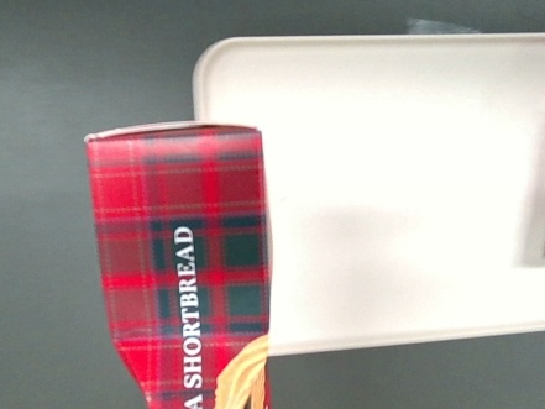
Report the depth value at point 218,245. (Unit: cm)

Depth: 11.0 cm.

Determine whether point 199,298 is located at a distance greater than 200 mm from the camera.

no

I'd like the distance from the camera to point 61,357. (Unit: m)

It's about 0.391 m away.

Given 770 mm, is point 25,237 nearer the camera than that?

yes

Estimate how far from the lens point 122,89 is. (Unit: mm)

376 mm.

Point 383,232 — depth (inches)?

Point 383,232 sits about 16.8 in away.

